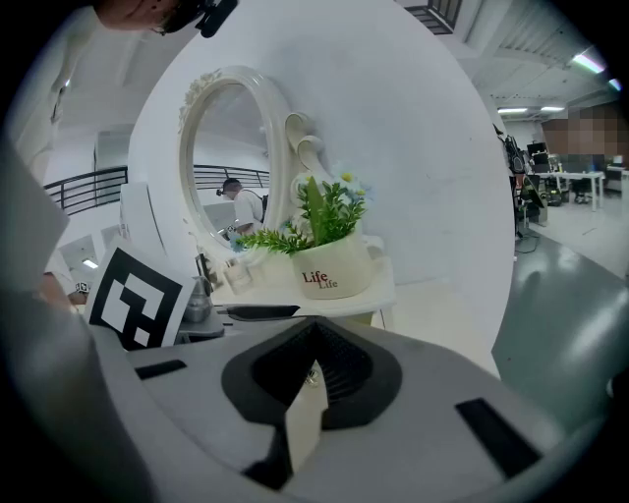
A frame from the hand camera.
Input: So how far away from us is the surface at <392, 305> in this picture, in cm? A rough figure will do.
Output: I'd estimate 16 centimetres.
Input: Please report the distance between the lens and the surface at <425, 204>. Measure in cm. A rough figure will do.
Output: Looks like 24 centimetres.
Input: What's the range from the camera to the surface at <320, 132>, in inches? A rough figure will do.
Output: Around 11 inches.
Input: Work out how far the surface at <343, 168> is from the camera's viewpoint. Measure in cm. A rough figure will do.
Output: The depth is 14 centimetres.
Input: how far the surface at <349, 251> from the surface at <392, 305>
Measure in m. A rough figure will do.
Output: I get 0.09 metres.
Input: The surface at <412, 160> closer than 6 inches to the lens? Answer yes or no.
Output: No
